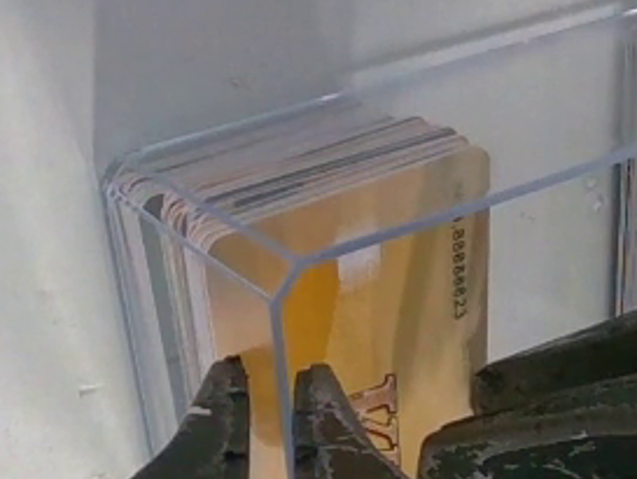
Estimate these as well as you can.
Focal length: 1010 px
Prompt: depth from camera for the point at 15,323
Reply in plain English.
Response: Relative to the camera, the point at 15,323 sits at a depth of 17.7 cm.

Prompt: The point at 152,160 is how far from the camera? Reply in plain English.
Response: The point at 152,160 appears at a camera distance of 18.0 cm.

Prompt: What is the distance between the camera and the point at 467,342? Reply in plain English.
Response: The picture puts the point at 467,342 at a depth of 18.2 cm.

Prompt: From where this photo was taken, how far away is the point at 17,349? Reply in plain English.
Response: As far as I can tell, the point at 17,349 is 17.9 cm from the camera.

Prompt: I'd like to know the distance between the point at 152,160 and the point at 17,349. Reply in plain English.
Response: As the crow flies, the point at 152,160 to the point at 17,349 is 4.2 cm.

